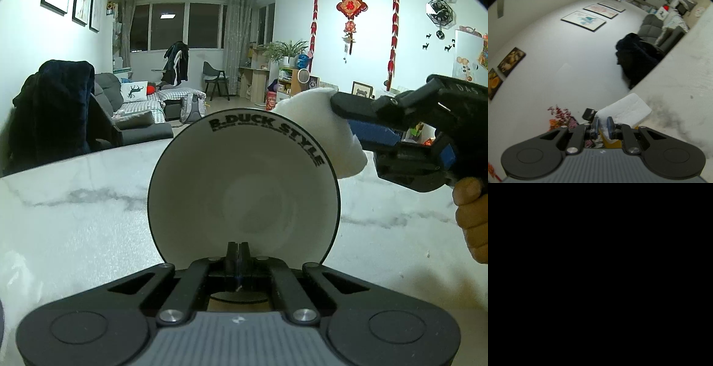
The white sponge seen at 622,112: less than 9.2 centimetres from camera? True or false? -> False
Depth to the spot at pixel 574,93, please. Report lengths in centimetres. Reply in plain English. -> Looks like 107.2 centimetres.
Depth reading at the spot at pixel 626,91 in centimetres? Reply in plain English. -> About 124.4 centimetres from the camera.
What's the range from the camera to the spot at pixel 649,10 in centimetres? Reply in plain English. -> The camera is 262.5 centimetres from the spot at pixel 649,10.
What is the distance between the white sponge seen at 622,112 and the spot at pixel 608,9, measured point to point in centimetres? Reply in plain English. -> About 283.9 centimetres.
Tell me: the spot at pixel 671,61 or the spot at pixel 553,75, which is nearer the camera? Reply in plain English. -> It's the spot at pixel 671,61.
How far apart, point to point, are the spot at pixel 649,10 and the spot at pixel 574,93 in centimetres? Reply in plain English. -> ~390.9 centimetres
